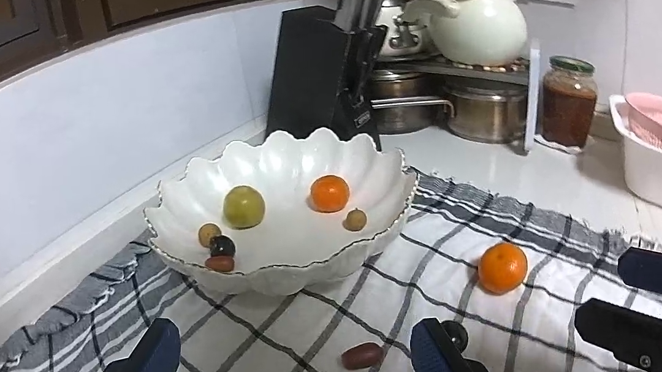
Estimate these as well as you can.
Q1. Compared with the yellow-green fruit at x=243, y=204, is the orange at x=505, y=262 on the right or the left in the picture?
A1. right

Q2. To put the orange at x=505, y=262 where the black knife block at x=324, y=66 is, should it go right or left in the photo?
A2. left

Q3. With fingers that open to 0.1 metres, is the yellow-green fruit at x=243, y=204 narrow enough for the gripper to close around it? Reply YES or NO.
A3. YES

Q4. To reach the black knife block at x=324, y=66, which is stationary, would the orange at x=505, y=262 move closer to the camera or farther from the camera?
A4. farther

